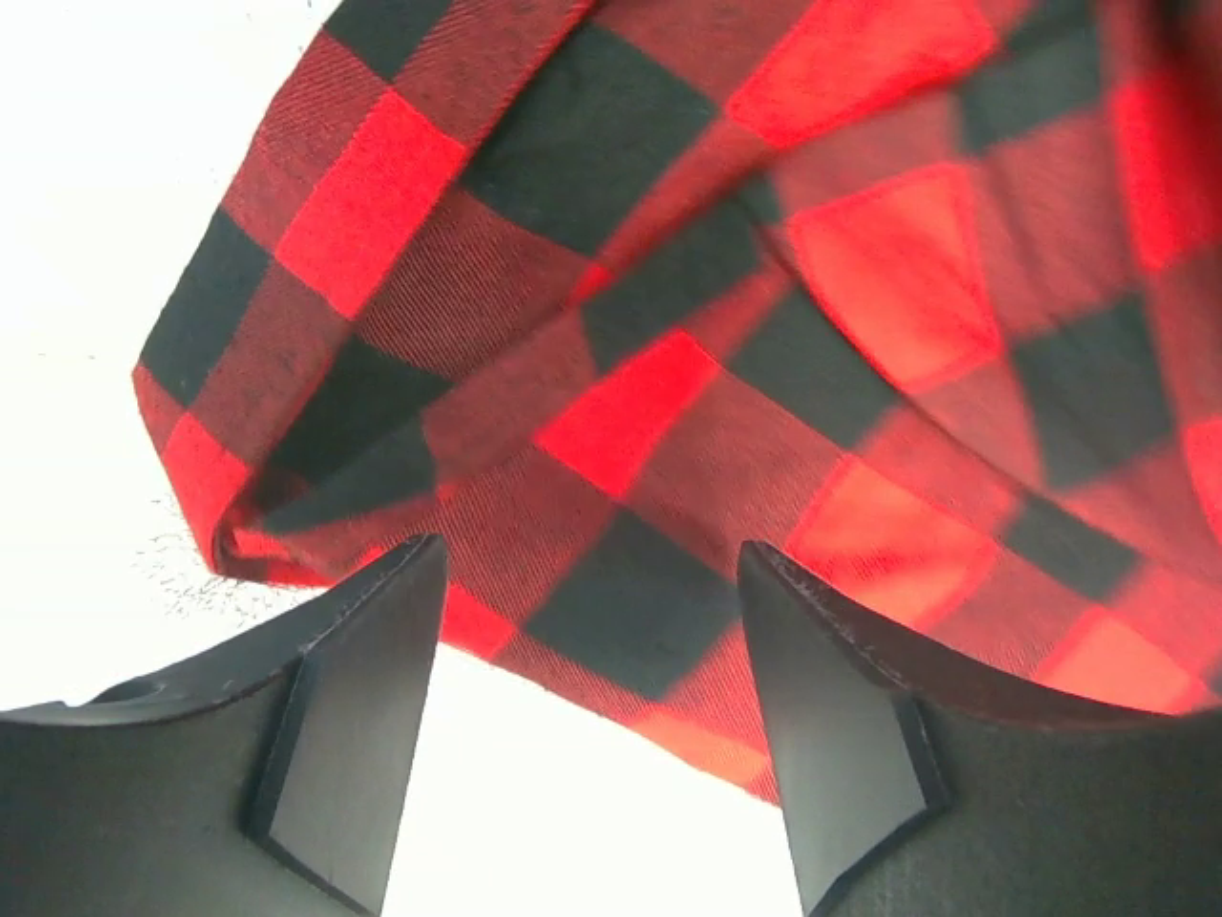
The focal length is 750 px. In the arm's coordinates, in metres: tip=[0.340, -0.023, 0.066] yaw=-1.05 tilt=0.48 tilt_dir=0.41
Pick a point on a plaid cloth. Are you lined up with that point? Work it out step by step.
Plaid cloth: at (608, 291)
Spot straight below the gripper: (585, 517)
Gap right in the image ≈ 0.005 m
Gap up in the image ≈ 0.047 m
Image right, in the arm's axes = (cos(yaw), sin(yaw)) = (cos(-1.05), sin(-1.05)) = (0.498, -0.867)
Image up, in the arm's axes = (-sin(yaw), cos(yaw)) = (0.867, 0.498)
Move = gap right * image right + gap up * image up = 0.005 * (0.498, -0.867) + 0.047 * (0.867, 0.498) = (0.043, 0.019) m
Goal = tip + move = (0.340, -0.023) + (0.043, 0.019) = (0.383, -0.004) m
Length of the move = sqrt(0.043^2 + 0.019^2) = 0.047 m
Lined up (within 0.02 m)? 0.047 >= 0.02, so no
